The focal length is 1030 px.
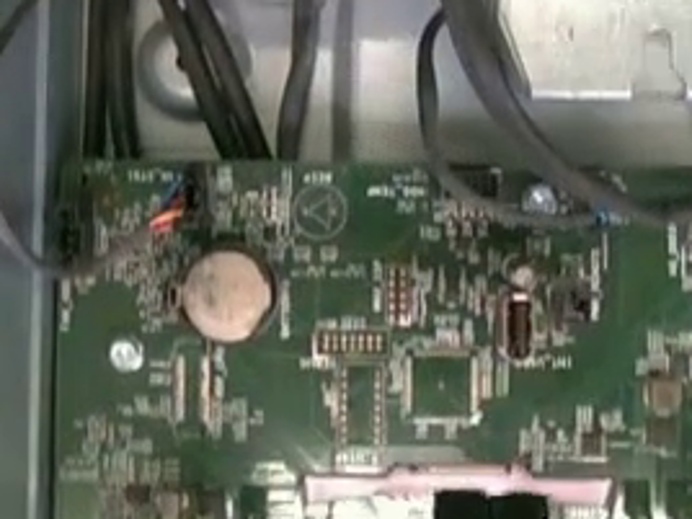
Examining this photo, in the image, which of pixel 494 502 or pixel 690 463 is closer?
pixel 494 502

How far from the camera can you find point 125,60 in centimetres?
25.2

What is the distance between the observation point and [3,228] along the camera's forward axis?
0.205 meters

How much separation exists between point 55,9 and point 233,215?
0.063m

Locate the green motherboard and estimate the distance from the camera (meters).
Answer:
(455, 357), 0.238 meters

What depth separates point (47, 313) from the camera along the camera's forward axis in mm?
239

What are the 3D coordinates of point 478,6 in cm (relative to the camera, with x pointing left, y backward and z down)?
(-2.1, -16.1, -4.1)

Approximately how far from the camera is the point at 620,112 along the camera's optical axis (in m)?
0.244

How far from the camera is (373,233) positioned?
237 millimetres

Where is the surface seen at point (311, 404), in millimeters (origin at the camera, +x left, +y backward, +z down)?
(8, -241, 32)

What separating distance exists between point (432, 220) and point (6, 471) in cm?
10.5

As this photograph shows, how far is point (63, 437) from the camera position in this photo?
0.245 m

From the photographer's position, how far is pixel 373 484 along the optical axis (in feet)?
0.786

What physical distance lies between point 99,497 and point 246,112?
0.095 meters

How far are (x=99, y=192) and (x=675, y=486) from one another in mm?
148

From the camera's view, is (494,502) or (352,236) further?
(352,236)

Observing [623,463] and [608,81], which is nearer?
[608,81]

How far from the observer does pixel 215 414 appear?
0.243m
